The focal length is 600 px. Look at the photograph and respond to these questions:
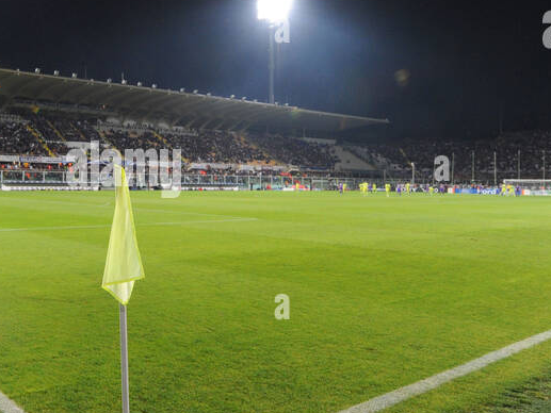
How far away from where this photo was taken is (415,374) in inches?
239

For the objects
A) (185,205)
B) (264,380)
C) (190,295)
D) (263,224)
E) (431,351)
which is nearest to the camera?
(264,380)

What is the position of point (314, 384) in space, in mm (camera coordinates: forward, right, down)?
(5492, 293, 1562)

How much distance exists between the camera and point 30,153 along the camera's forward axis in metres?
65.3

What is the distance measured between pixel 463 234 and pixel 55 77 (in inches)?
2130

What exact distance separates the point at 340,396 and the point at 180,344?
195 cm

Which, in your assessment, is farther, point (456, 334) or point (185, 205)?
point (185, 205)

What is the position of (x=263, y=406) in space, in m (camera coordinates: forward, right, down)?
(4.86, -0.13, 1.58)

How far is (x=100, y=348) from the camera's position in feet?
20.0

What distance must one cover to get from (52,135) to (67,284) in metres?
66.3

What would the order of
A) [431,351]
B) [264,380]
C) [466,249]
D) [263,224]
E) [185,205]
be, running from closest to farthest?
[264,380], [431,351], [466,249], [263,224], [185,205]

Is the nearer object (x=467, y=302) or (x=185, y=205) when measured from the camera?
(x=467, y=302)

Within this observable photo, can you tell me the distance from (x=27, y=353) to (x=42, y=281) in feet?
13.8

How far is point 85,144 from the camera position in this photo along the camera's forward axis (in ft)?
236

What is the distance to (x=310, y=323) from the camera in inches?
309

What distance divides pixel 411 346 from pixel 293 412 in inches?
102

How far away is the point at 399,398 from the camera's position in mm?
5342

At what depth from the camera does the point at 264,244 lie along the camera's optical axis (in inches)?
656

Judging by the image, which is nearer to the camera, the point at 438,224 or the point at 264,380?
the point at 264,380

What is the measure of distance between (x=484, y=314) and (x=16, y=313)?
20.4ft

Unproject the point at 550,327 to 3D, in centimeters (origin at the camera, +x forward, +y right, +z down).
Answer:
(846, 321, 150)

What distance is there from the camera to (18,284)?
9.24 meters

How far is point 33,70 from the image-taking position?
72.0 metres
